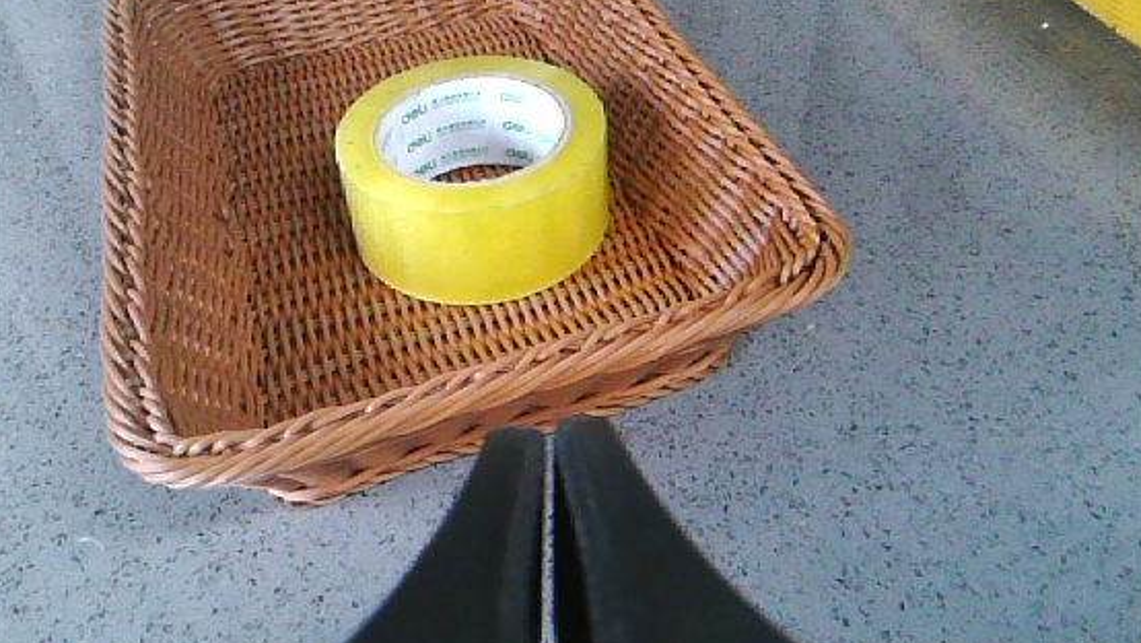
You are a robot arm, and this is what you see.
Would a ruler show the tape as wider than 6.1 inches? True or false? false
